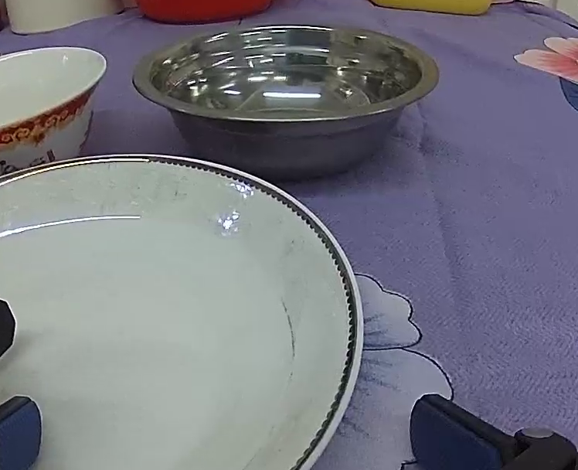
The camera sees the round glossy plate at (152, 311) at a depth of 18.1 cm.
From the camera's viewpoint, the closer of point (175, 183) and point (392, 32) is point (175, 183).
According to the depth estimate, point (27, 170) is 21.1 cm from the camera.
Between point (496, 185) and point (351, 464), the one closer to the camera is point (351, 464).
